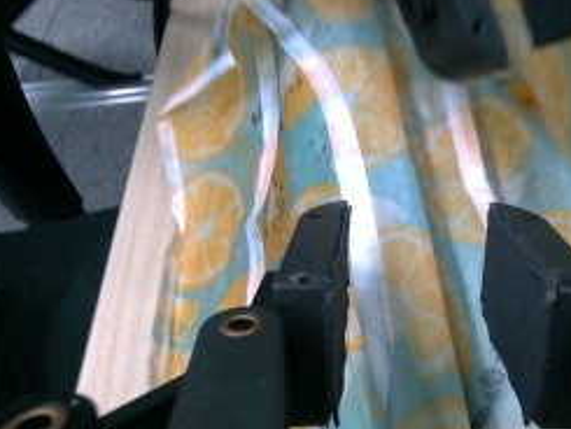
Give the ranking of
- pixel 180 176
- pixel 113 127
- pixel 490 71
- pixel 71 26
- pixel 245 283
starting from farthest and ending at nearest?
pixel 71 26, pixel 113 127, pixel 180 176, pixel 245 283, pixel 490 71

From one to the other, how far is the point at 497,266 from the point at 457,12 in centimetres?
5.8

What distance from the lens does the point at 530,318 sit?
0.07 meters

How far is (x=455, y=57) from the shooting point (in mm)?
116

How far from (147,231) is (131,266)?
0.059 ft

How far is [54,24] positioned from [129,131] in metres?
0.48

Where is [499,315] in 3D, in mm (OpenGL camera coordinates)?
(38, -18, -86)

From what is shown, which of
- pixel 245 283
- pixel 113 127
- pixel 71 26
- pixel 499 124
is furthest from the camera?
pixel 71 26

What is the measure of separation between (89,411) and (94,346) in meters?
0.17

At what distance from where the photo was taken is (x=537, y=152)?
168 mm

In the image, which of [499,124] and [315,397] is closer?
[315,397]

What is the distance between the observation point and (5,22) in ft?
0.92

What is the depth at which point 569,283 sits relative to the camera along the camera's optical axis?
66 millimetres

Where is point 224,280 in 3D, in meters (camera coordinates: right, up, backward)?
(-0.024, -0.028, -0.222)

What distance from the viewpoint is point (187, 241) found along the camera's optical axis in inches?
9.42

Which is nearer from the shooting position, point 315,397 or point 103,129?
point 315,397

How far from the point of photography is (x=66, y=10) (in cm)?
142.2

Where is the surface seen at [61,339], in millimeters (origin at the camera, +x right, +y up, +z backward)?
(-116, -66, -289)

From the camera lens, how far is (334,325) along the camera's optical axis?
0.250 ft

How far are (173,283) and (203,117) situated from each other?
3.61 inches

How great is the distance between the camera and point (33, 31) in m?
1.40

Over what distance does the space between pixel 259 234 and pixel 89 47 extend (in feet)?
4.13

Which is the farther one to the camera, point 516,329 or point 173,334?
point 173,334
